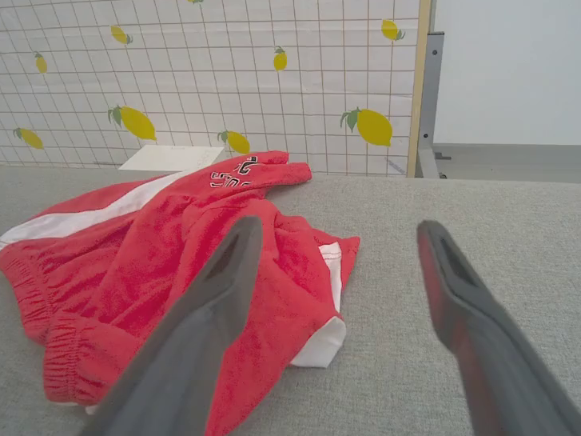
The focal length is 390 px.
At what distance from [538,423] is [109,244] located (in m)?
0.323

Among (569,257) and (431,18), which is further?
(431,18)

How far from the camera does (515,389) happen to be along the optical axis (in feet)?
0.199

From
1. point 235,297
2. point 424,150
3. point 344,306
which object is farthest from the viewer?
point 424,150

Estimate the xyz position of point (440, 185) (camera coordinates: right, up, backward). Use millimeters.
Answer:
(157, 34, -398)

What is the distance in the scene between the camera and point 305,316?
21.1 cm

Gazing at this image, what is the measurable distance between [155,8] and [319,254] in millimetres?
780

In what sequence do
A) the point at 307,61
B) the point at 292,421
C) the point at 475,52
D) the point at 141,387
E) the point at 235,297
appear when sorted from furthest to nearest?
the point at 475,52, the point at 307,61, the point at 292,421, the point at 235,297, the point at 141,387

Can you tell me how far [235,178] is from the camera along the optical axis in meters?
0.394

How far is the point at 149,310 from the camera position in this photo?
10.63 inches

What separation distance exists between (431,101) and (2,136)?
1172 millimetres

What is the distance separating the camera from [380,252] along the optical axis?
1.031 ft

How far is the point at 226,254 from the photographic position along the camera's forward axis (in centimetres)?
9.6

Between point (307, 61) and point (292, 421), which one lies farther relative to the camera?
point (307, 61)

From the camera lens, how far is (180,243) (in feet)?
1.049

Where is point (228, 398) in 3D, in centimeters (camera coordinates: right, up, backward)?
(-3.0, -9.0, -20.8)

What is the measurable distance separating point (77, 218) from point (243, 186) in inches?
5.62

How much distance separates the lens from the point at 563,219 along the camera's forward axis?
0.333 meters

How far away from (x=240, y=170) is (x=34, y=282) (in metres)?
0.197

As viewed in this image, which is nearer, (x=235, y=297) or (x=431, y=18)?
(x=235, y=297)

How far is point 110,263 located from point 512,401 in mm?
294

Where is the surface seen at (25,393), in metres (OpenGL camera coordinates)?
(-0.156, -0.103, -0.249)

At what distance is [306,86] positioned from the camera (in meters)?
0.857
